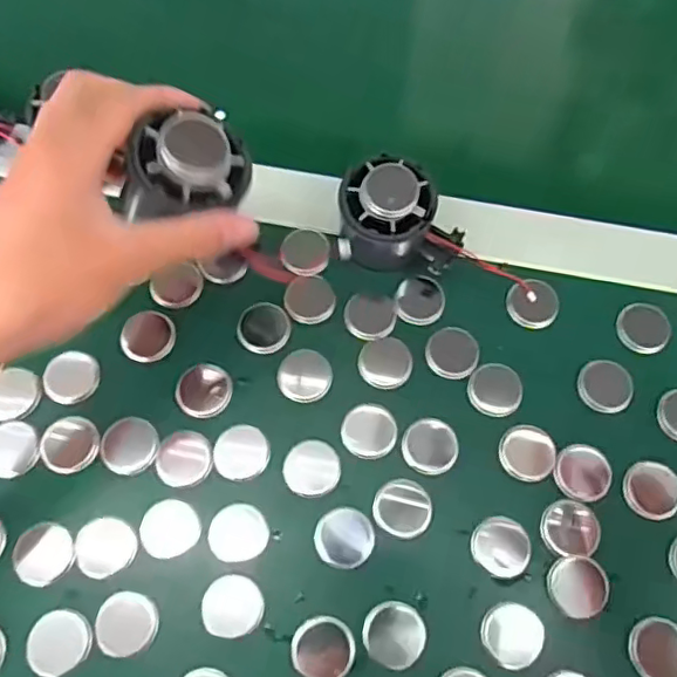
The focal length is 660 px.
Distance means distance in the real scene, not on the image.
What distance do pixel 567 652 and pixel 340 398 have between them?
17.4 cm

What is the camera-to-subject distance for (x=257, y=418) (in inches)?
14.84

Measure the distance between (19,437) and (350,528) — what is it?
0.189m

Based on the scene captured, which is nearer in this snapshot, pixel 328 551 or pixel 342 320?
pixel 328 551

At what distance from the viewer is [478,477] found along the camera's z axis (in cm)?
36.7

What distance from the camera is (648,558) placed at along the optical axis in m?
0.357

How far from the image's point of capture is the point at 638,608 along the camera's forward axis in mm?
346

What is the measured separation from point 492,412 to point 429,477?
0.052m

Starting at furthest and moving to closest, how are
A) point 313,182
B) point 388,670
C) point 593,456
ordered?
point 313,182 > point 593,456 > point 388,670

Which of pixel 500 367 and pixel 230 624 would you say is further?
pixel 500 367

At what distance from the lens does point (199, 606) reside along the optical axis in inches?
13.40

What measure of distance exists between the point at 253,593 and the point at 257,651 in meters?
0.028

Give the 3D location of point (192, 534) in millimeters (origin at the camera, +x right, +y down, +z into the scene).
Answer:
(-77, 104, 351)

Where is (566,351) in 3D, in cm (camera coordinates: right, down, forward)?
(13.6, 0.8, 39.5)

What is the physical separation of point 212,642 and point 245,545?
0.049 meters

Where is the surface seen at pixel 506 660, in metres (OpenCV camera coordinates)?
(0.084, 0.162, 0.334)

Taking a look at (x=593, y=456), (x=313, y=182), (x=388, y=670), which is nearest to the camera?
(x=388, y=670)

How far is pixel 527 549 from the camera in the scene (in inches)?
13.81

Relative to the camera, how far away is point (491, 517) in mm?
358

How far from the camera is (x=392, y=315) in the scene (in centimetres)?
39.8

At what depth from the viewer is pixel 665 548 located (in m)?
0.358

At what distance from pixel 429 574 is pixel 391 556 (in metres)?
0.021

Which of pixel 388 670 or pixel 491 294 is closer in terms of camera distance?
pixel 388 670
